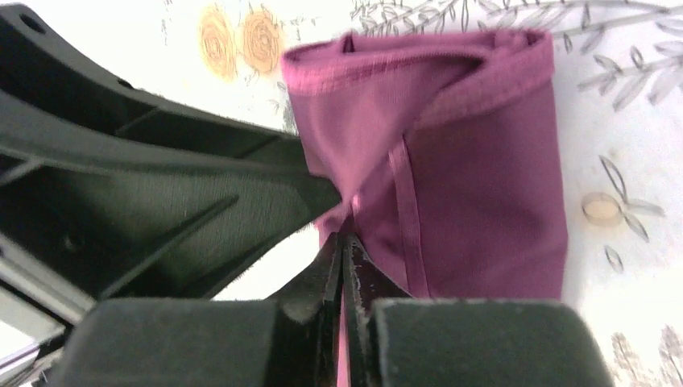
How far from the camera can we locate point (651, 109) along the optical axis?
0.256ft

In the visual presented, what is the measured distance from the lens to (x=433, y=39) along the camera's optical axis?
0.332 feet

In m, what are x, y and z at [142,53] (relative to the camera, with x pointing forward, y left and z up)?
(0.248, 0.145, 0.103)

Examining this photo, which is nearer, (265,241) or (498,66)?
(498,66)

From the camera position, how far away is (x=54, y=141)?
8.5cm

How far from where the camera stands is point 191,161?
0.332ft

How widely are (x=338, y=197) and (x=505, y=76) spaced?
6.4cm

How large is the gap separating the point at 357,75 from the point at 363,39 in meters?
0.033

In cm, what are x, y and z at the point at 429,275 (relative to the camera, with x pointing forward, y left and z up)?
(12.0, -2.9, -2.7)

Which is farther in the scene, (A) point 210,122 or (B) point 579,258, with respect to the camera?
(A) point 210,122

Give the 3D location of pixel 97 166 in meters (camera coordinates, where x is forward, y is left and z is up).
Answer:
(0.088, 0.063, 0.008)

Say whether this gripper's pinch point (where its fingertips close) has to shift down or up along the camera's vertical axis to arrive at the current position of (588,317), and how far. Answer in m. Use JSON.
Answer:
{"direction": "down", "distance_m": 0.018}

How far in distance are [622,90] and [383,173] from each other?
0.211 ft

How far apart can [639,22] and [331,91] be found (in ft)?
0.233

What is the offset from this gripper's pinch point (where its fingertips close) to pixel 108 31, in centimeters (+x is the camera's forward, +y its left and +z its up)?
(12.8, 19.0, 15.2)

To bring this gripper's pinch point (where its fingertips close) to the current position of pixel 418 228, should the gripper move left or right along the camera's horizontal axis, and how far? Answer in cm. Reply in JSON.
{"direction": "right", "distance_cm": 2.5}

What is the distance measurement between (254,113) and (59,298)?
0.382 ft

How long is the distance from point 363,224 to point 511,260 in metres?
0.051

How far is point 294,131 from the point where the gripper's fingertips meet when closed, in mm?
56

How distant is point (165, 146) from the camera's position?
5.21 inches

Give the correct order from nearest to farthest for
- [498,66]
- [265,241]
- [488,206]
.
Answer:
[498,66]
[488,206]
[265,241]

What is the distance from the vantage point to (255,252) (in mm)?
120

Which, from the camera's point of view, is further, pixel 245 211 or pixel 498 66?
pixel 245 211

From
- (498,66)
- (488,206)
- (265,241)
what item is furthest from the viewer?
(265,241)

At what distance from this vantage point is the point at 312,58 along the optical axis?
0.102m

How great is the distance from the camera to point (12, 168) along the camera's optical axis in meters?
0.083

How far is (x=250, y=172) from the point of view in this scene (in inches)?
4.24
